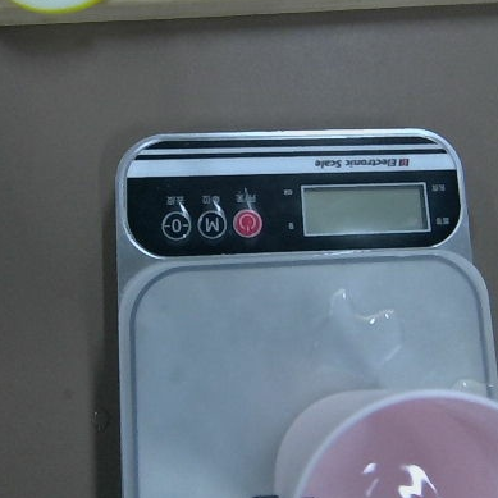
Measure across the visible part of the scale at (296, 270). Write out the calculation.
Physical span ≈ 14.3 cm
Opposite edges: (119, 326), (489, 317)
Span in pixels = √((489 − 119)² + (326 − 317)²) = 370 px
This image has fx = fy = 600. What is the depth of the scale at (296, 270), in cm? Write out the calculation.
Depth = focal length × physical span / span in pixels = 600 × 14.3 / 370 = 23.2 cm
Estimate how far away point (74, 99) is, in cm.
26.6
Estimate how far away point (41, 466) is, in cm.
24.2
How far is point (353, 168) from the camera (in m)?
0.25
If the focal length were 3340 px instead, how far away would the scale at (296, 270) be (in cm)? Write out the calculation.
Depth = focal length × physical span / span in pixels = 3340 × 14.3 / 370 = 129.1 cm
